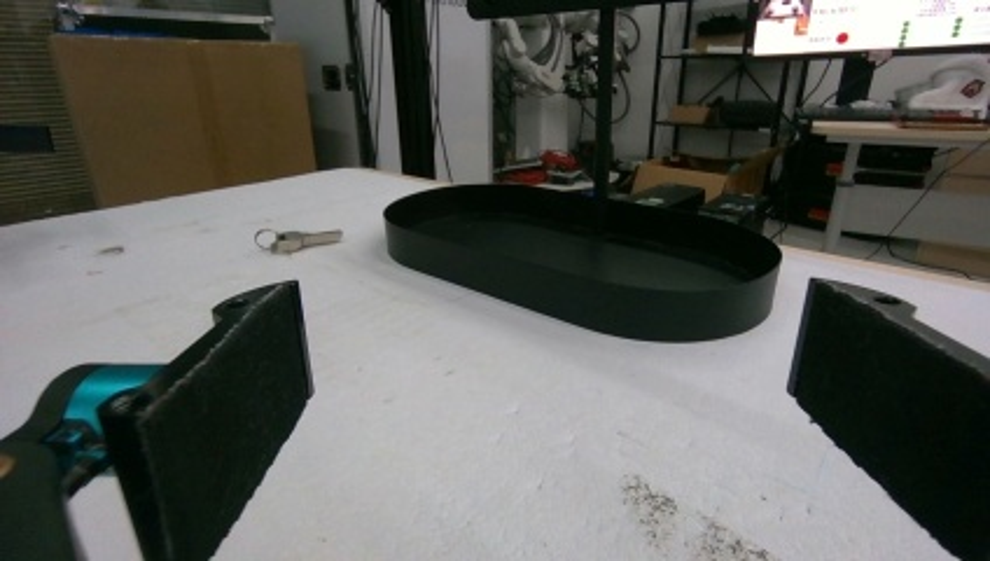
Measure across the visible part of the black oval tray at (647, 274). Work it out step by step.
Actual span ≈ 25.3 cm
Opposite edges: (385, 228), (772, 295)
Span in the image = √((772 − 385)² + (295 − 228)²) = 393 px
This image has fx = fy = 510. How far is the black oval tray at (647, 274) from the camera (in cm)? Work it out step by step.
Distance from the camera = focal length × actual span ÷ span in the image = 510 × 25.3 ÷ 393 = 32.8 cm
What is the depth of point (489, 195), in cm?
47.5
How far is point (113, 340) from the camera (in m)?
0.28
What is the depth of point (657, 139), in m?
3.33
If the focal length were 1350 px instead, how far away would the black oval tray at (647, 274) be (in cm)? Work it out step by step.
Distance from the camera = focal length × actual span ÷ span in the image = 1350 × 25.3 ÷ 393 = 86.9 cm
